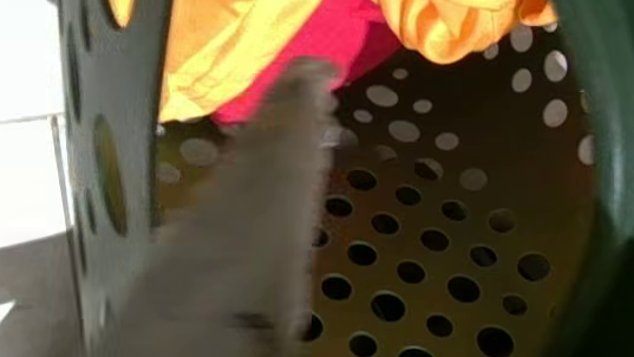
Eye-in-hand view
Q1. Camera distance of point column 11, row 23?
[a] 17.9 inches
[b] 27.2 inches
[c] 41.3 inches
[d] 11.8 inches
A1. [a] 17.9 inches

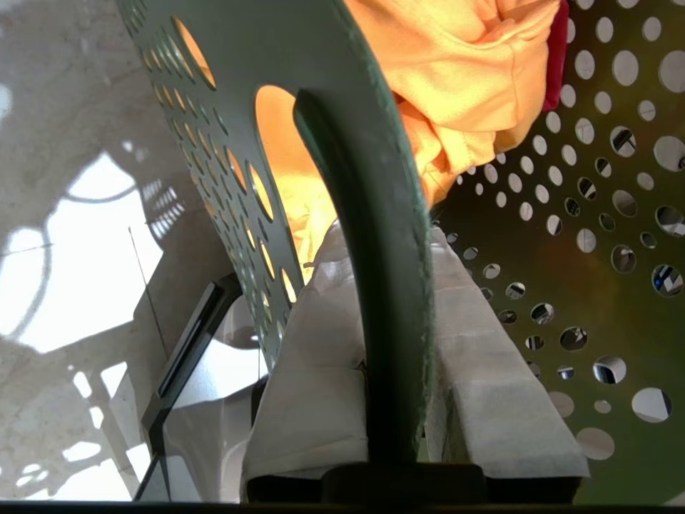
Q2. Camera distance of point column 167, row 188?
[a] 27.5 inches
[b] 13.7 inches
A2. [a] 27.5 inches

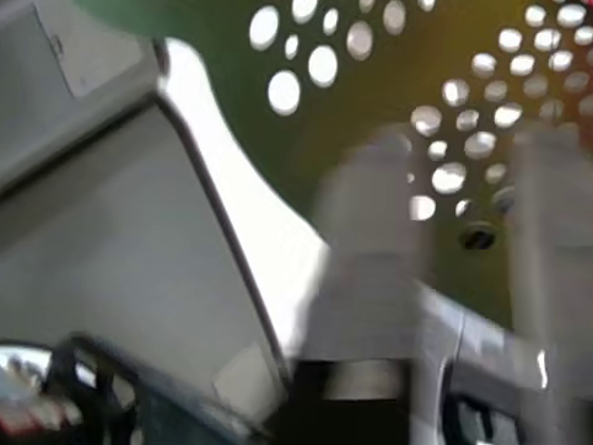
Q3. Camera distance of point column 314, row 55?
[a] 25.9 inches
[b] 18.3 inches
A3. [b] 18.3 inches

